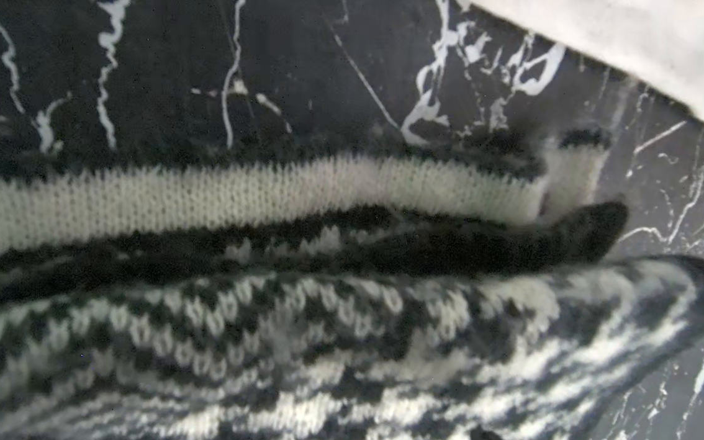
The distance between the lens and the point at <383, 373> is 0.099 m.
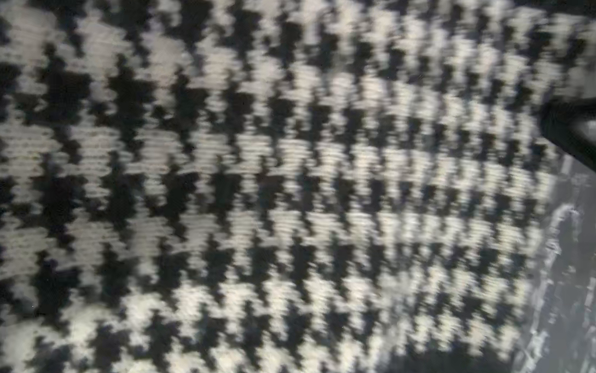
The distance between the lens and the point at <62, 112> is 0.099 m.
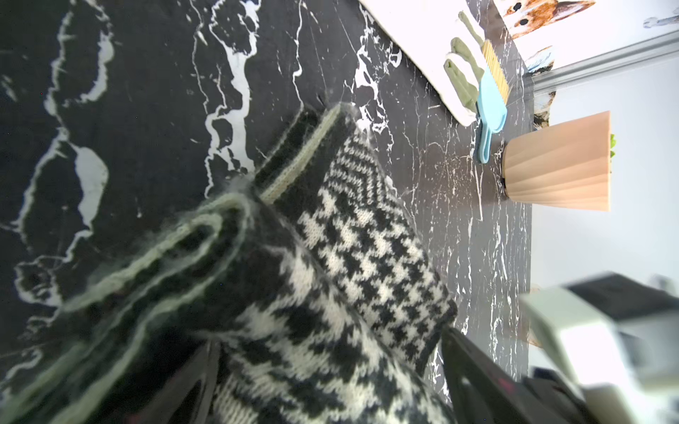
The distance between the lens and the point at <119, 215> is 0.093 m.
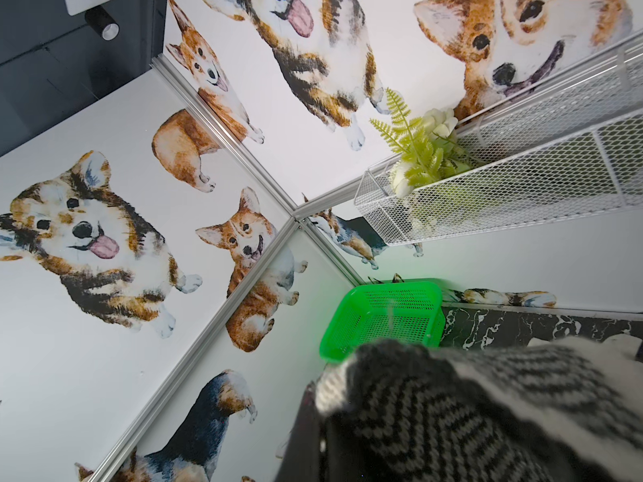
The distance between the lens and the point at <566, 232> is 0.452 m.
